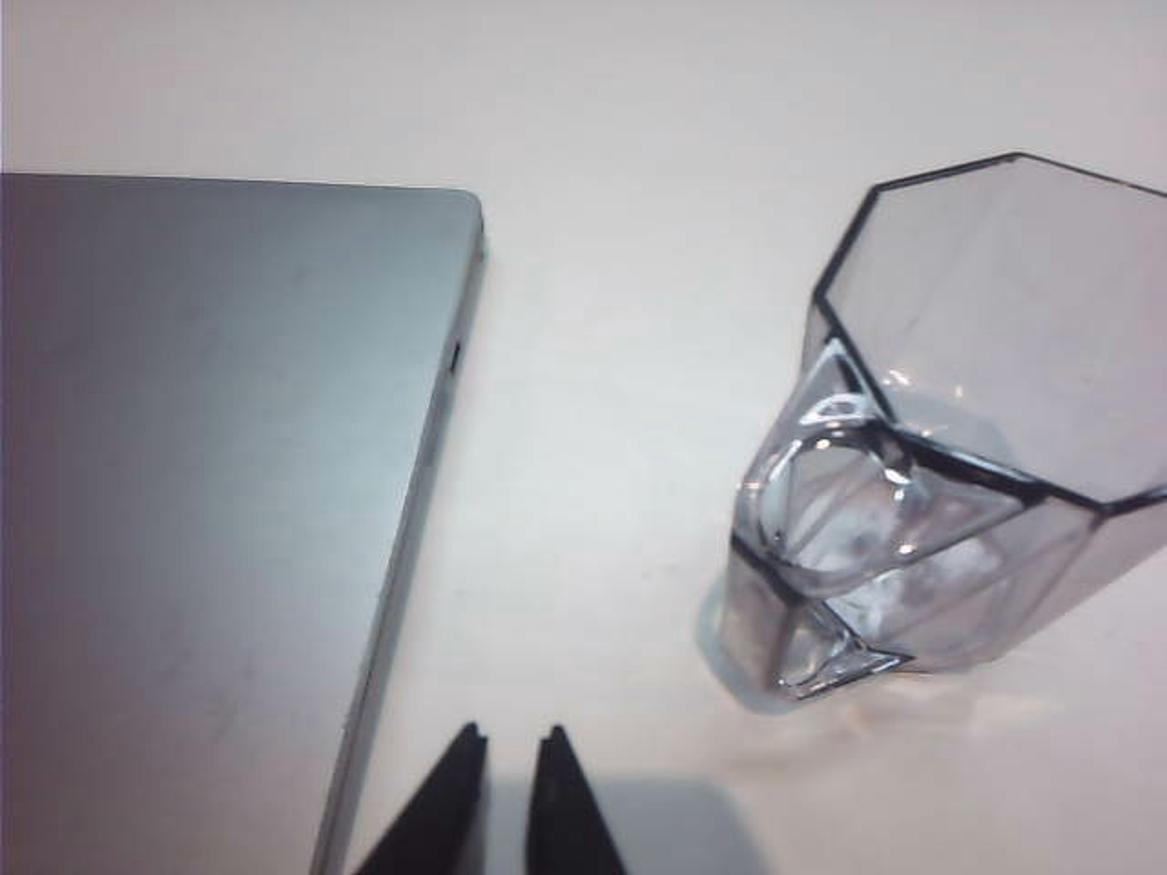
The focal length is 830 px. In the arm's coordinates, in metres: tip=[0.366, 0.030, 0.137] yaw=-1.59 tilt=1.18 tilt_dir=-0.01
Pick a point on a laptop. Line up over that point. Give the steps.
Laptop: at (232, 354)
Spot straight below the gripper: below the picture
Error right in the picture ~ -0.105 m
Error up in the picture ~ 0.140 m
Picture right, in the arm's axes = (cos(yaw), sin(yaw)) = (cos(-1.59), sin(-1.59)) = (-0.019, -1.000)
Picture up, in the arm's axes = (-sin(yaw), cos(yaw)) = (1.000, -0.019)
Move = error right * picture right + error up * picture up = -0.105 * (-0.019, -1.000) + 0.140 * (1.000, -0.019) = (0.142, 0.102) m
New position = tip + move = (0.366, 0.030) + (0.142, 0.102) = (0.508, 0.132) m
Distance to move = sqrt(0.142**2 + 0.102**2) = 0.175 m
Lined up before moving (within 0.02 m)? 0.175 >= 0.02, so no
